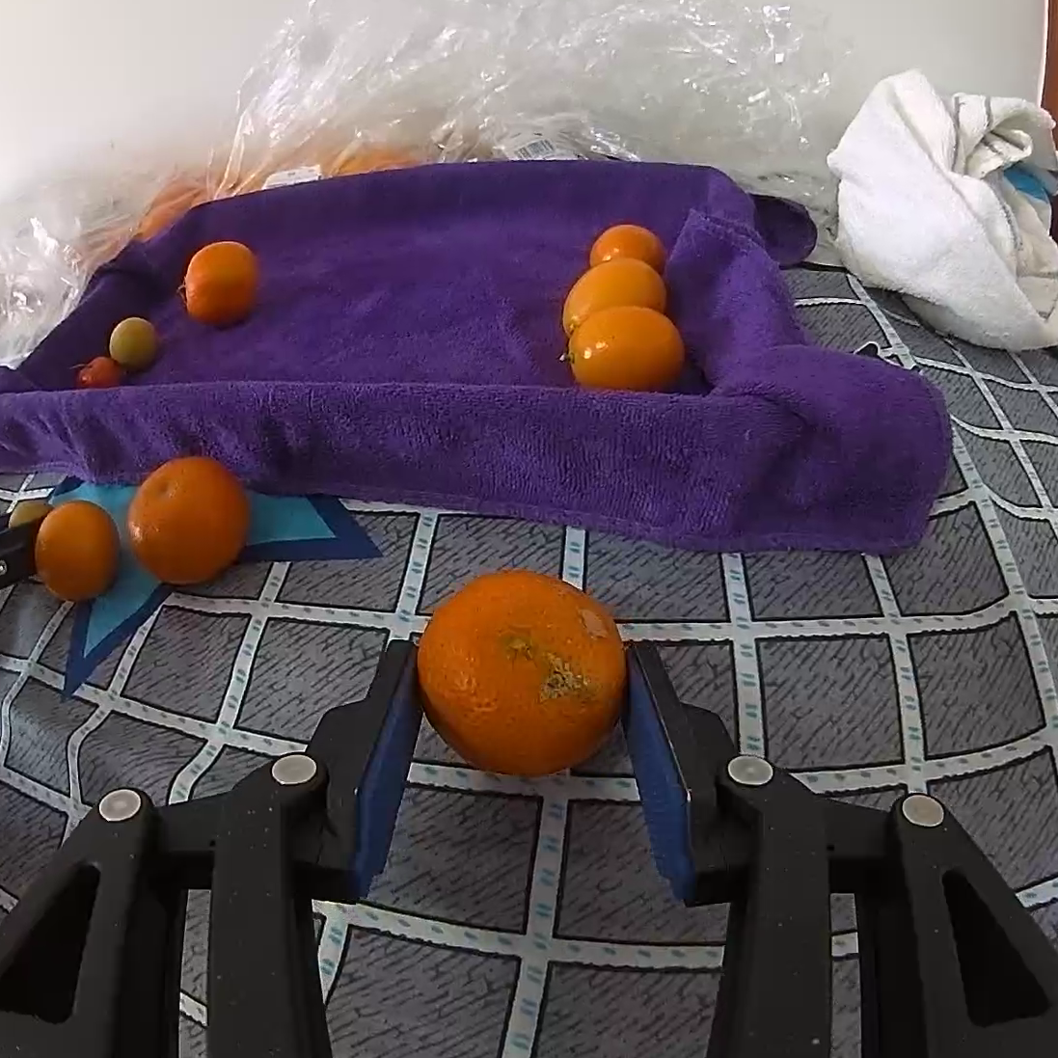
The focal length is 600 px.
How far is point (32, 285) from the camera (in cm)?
30.0
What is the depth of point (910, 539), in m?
0.143
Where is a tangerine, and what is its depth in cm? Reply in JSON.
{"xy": [73, 543], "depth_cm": 15.0}
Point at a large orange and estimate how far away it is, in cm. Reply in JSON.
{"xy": [523, 669], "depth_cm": 9.8}
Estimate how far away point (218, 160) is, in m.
0.363
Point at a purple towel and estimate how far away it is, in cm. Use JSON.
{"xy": [394, 365], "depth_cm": 21.6}
